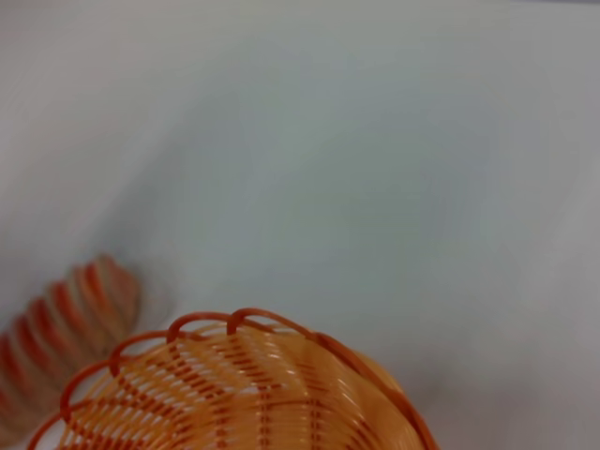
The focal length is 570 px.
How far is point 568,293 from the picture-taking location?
26.2cm

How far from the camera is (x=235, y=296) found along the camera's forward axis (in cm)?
33.9

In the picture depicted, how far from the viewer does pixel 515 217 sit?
0.291 metres

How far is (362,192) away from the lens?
33.9 centimetres

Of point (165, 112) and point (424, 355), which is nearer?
point (424, 355)

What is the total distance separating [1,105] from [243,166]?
335mm

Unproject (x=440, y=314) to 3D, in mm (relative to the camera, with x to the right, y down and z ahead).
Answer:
(66, 44, 281)

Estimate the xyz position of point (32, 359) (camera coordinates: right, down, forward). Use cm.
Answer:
(-16.7, 8.1, 34.9)

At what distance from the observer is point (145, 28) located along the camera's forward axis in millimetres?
539

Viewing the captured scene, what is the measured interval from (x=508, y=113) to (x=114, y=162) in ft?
0.976

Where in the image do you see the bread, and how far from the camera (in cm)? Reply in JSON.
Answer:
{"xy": [66, 332], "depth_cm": 34.7}

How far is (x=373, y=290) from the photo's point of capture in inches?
11.93

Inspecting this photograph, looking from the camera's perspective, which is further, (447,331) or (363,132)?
(363,132)

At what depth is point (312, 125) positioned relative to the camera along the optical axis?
38.5cm

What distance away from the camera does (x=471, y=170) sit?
0.316 m

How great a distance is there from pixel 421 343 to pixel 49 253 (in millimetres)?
297

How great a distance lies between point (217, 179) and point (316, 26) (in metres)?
0.144

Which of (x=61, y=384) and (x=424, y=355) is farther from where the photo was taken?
(x=61, y=384)
